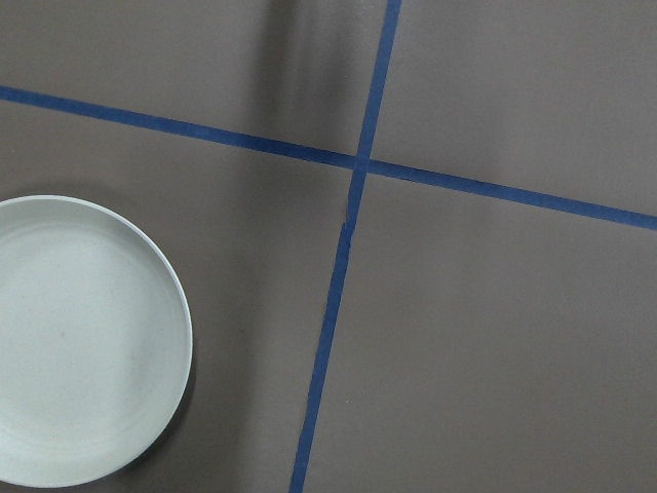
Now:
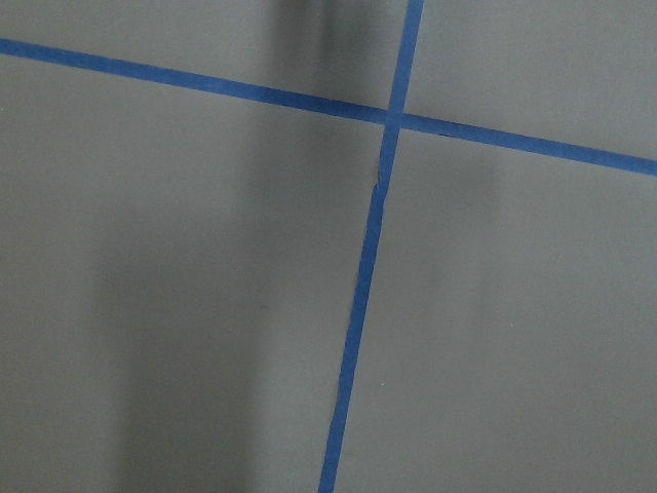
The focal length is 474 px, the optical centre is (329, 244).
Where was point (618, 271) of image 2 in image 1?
[561, 303]
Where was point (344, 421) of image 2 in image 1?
[312, 435]
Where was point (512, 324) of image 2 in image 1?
[465, 349]
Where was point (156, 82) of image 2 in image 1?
[150, 129]
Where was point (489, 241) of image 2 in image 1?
[445, 275]
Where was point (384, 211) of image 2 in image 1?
[351, 246]
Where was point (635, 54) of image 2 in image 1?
[579, 110]
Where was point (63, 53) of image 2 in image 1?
[67, 102]
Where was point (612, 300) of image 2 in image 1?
[556, 329]
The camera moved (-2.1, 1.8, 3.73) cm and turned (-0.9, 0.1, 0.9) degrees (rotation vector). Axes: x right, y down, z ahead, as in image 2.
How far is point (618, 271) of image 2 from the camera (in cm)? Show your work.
In image 1: (561, 303)
Lens distortion: small
Without the rotation = (561, 303) rotated by (0.9, -0.1, -0.9) degrees = (560, 292)
Disparity in x = 560 − 618 = -58 px
Pixels from centre = 560 − 329 = 231 px
Depth = (focal length × move right − pixels from centre × move ahead) ÷ disparity = (474 × (-2.1) − 231 × 3.73) ÷ (-58) = (-995.4 − 861.63) ÷ (-58) = -1857.03 ÷ (-58) = 32.0 cm
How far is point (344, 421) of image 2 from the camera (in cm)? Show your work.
In image 1: (312, 435)
Lens distortion: small
Without the rotation = (312, 435) rotated by (0.9, -0.1, -0.9) degrees = (314, 427)
Disparity in x = 314 − 344 = -30 px
Pixels from centre = 314 − 329 = -15 px
Depth = (focal length × move right − pixels from centre × move ahead) ÷ disparity = (474 × (-2.1) − (-15) × 3.73) ÷ (-30) = (-995.4 − (-55.95)) ÷ (-30) = -939.45 ÷ (-30) = 31.3 cm
